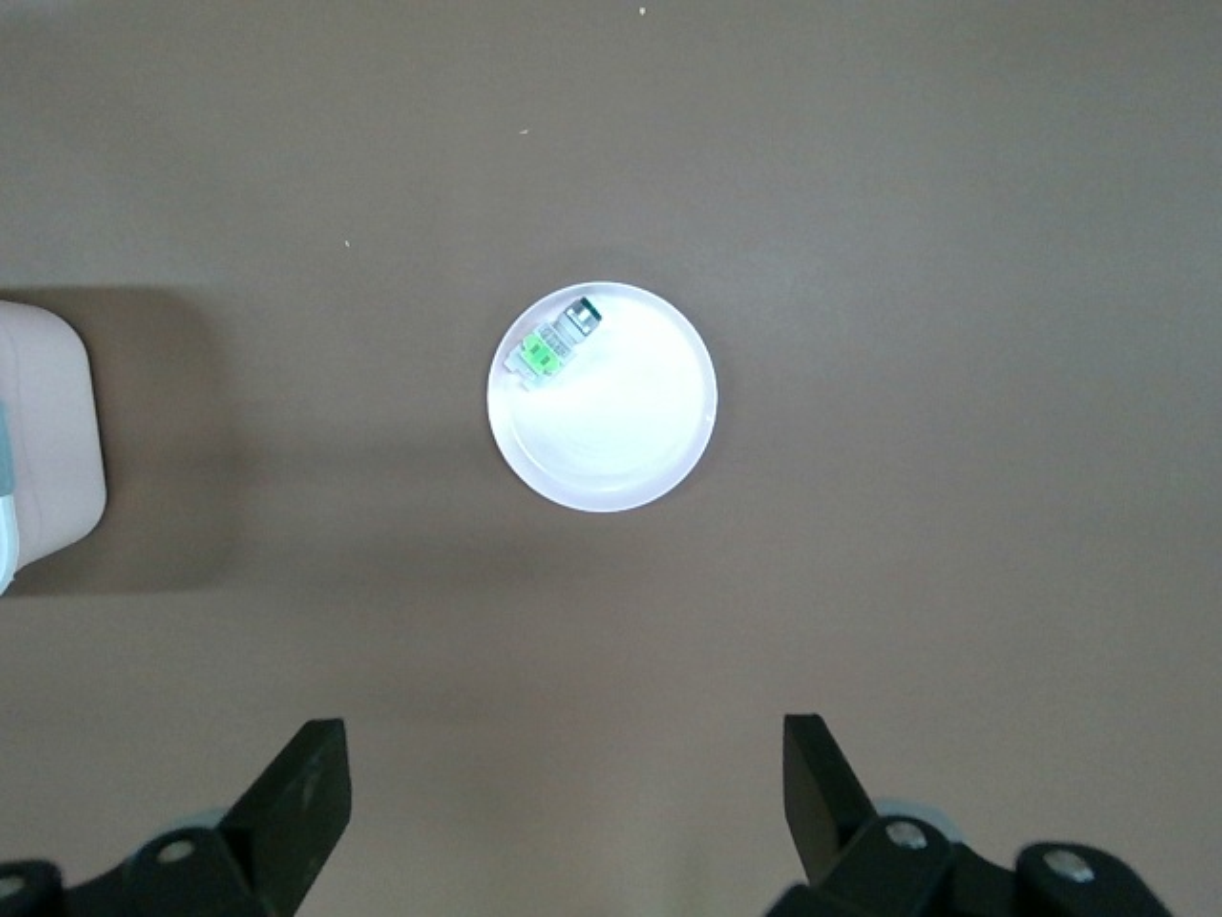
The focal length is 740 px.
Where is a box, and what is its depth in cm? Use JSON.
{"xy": [41, 447], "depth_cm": 52.6}
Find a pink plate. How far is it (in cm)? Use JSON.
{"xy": [627, 436], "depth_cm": 61.2}
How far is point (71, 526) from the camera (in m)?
0.57
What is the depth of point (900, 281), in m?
0.59
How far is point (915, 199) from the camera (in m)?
0.59
